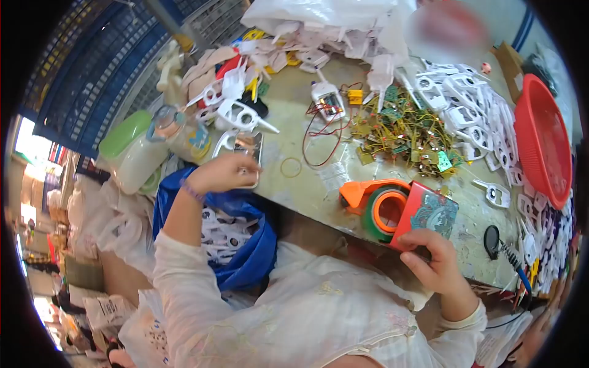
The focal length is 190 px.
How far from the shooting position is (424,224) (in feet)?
0.846

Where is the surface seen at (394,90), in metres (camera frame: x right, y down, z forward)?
(0.245, -0.244, 0.397)

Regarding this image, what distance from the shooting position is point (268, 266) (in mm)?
495

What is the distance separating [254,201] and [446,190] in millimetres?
486

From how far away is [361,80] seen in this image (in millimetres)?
451

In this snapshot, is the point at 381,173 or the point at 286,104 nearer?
the point at 381,173

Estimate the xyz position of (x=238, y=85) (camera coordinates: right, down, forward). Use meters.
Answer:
(-0.160, -0.266, 0.432)

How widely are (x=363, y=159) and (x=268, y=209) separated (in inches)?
11.61

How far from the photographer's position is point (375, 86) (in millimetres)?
383

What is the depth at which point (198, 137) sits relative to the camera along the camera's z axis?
1.388ft

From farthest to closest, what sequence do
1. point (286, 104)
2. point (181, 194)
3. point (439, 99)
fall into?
point (286, 104), point (439, 99), point (181, 194)

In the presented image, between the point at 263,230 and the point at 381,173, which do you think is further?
the point at 263,230

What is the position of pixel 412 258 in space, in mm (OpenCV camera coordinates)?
(148, 95, 202)

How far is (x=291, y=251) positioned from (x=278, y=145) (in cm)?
28.1

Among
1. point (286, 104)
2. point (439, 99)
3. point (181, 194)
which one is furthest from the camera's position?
point (286, 104)

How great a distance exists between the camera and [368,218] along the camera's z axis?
0.315m

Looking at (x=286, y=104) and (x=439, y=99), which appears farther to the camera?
(x=286, y=104)

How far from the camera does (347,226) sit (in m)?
0.370

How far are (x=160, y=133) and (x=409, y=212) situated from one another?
53.8cm

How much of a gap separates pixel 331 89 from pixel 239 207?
1.196 ft

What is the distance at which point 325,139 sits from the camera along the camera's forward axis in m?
0.426

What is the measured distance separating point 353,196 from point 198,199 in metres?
0.256

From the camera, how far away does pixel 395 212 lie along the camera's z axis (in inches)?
14.09
